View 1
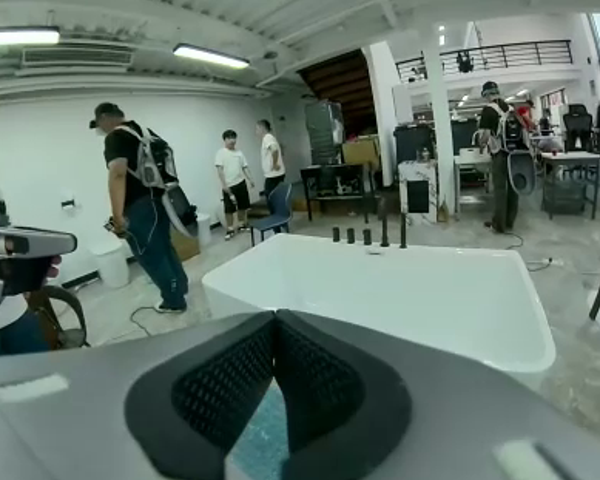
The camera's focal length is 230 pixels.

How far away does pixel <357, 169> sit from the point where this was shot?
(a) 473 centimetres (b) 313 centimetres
(b)
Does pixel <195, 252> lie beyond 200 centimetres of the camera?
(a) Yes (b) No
(a)
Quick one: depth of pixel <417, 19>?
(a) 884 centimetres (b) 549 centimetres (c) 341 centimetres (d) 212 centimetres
(d)
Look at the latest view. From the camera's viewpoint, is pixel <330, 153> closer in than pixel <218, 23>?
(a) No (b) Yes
(a)
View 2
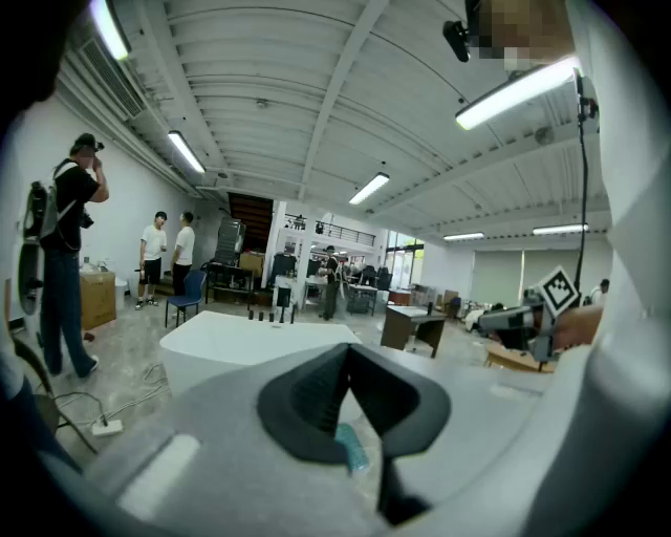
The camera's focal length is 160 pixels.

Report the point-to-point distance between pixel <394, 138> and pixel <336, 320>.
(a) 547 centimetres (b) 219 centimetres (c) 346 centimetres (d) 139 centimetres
(c)
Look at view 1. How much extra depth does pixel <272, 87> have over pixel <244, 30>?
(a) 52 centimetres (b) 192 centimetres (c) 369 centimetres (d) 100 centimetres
(b)
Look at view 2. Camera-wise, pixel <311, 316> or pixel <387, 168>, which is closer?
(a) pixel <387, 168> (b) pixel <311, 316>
(a)
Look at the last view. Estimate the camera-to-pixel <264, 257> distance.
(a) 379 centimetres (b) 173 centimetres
(a)
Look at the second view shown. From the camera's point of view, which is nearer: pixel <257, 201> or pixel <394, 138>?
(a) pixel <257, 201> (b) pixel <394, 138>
(b)
